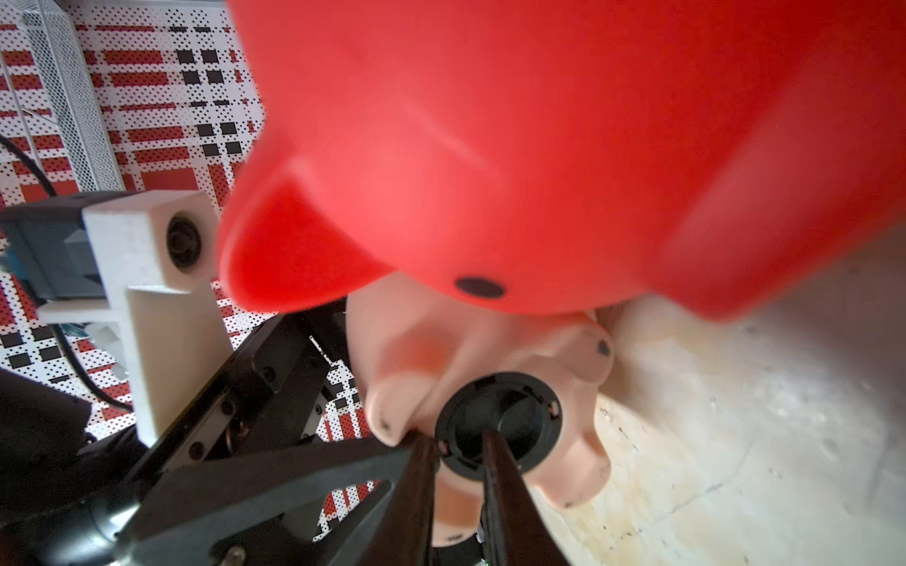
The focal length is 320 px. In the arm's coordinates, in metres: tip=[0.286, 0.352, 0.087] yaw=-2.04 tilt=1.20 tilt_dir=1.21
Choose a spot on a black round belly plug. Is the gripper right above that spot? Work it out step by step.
Black round belly plug: pixel (510, 421)
Where the gripper would land: (556, 419)
Gap right in the picture ≈ -0.007 m
Gap up in the picture ≈ -0.002 m
Picture right, in the arm's axes = (cos(yaw), sin(yaw)) = (cos(-2.04), sin(-2.04)) = (-0.452, -0.892)
Picture up, in the arm's axes = (-sin(yaw), cos(yaw)) = (0.892, -0.452)
Move = gap right * picture right + gap up * picture up = -0.007 * (-0.452, -0.892) + (-0.002) * (0.892, -0.452) = (0.001, 0.007) m
Goal = tip + move = (0.286, 0.352) + (0.001, 0.007) = (0.287, 0.359) m
Length of the move = sqrt(0.001^2 + 0.007^2) = 0.007 m
Lined up (within 0.02 m)? 0.007 < 0.02, so yes
